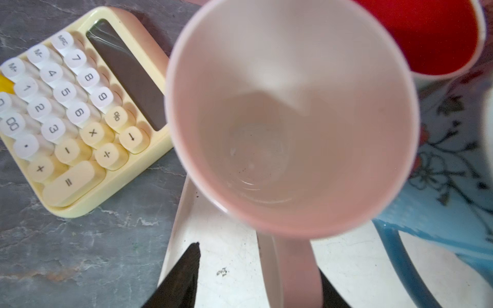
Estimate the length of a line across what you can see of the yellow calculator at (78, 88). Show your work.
Physical size ≈ 12.7 cm
Endpoints: (47, 39), (134, 177)
Size in the image = √((134 - 47)² + (177 - 39)²) = 163 px
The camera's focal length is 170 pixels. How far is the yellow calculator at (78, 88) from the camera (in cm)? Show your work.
Distance from the camera = focal length · physical size / size in the image = 170 · 12.7 / 163 = 13.2 cm
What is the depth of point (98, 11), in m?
0.145
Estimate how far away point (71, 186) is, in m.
0.118
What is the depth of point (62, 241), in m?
0.132
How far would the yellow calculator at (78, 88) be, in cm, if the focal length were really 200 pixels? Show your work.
Distance from the camera = focal length · physical size / size in the image = 200 · 12.7 / 163 = 15.6 cm
